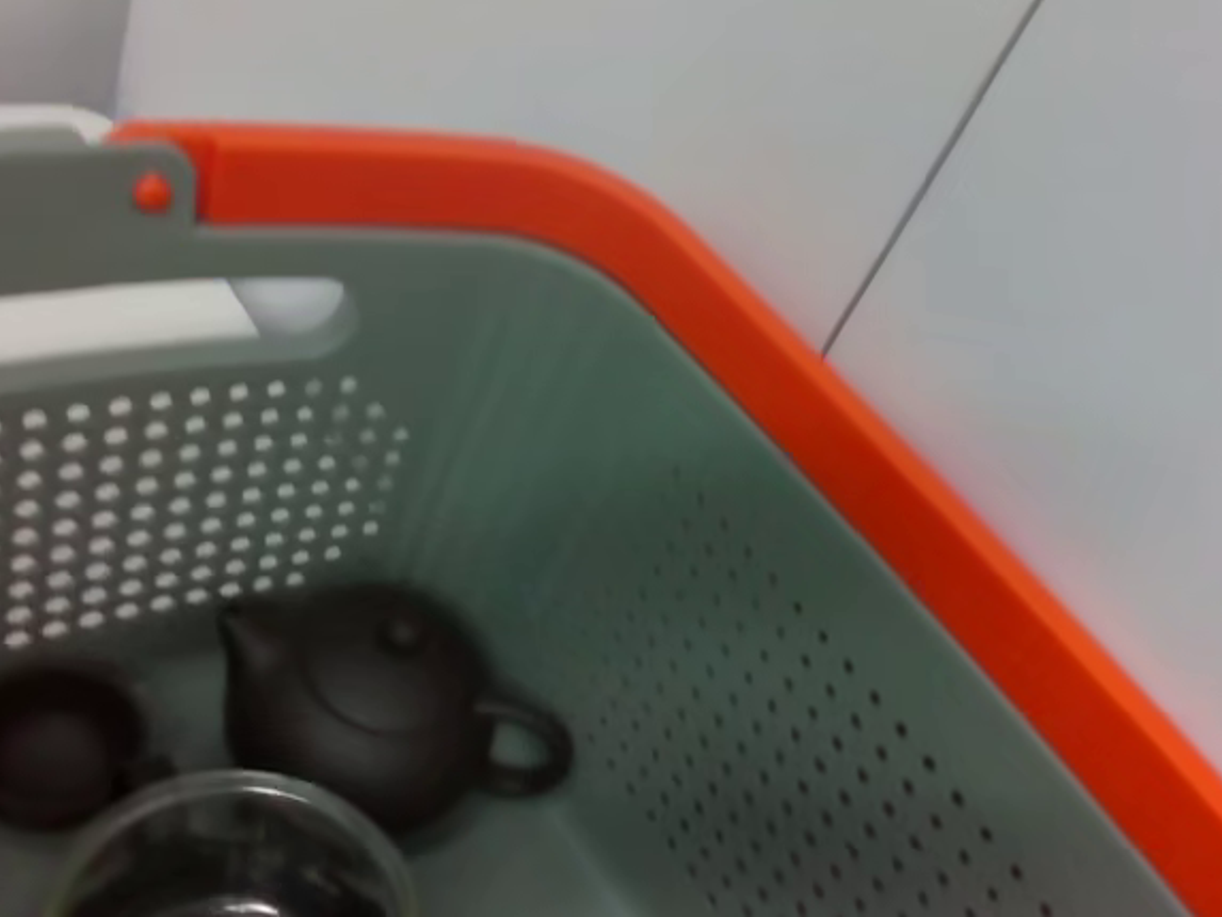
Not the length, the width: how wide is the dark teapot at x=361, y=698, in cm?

8.2 centimeters.

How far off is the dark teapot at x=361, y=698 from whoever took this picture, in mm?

370 millimeters.

